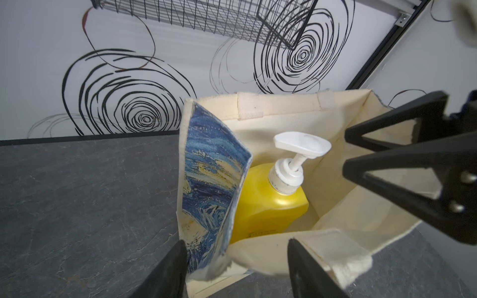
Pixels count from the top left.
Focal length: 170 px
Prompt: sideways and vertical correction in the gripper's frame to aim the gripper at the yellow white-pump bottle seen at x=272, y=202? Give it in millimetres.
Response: right 39 mm, then down 43 mm

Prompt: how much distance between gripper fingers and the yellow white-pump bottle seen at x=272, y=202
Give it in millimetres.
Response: approximately 98 mm

